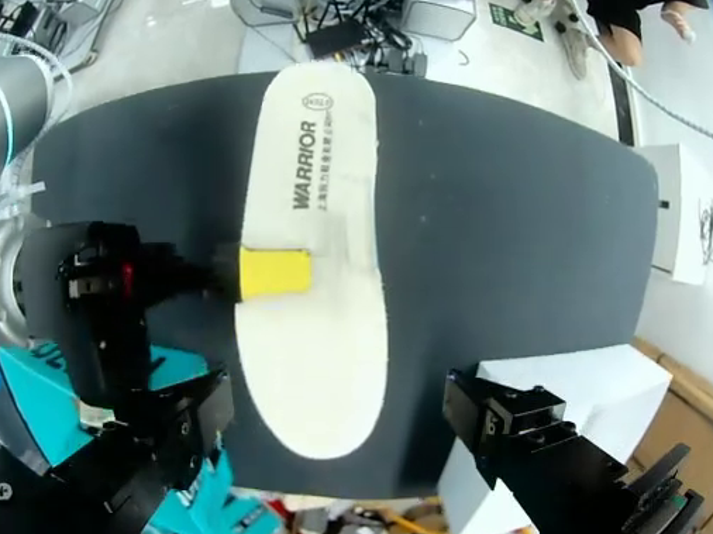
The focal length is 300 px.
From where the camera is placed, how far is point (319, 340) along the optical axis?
0.518 feet

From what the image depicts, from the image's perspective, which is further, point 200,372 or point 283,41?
point 283,41

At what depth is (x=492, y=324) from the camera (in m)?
0.366

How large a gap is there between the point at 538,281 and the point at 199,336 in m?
0.469

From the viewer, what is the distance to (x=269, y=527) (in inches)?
41.93

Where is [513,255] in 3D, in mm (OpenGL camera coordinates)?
(203, 16, -346)

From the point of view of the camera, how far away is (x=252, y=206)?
14.8cm

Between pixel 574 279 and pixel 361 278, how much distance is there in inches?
14.96

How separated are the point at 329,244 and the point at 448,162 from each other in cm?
23.0

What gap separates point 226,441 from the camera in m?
0.397

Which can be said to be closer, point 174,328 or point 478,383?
point 478,383

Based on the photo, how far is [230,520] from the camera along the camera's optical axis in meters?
0.958

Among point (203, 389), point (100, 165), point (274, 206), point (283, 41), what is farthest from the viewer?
point (283, 41)

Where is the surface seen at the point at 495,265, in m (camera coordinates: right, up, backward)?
(0.175, 0.003, -0.348)

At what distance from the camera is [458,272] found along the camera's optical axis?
0.348 m

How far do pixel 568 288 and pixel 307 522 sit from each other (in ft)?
5.691

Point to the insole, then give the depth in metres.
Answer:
[306,250], 0.154 metres

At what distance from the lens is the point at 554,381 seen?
31.2 cm
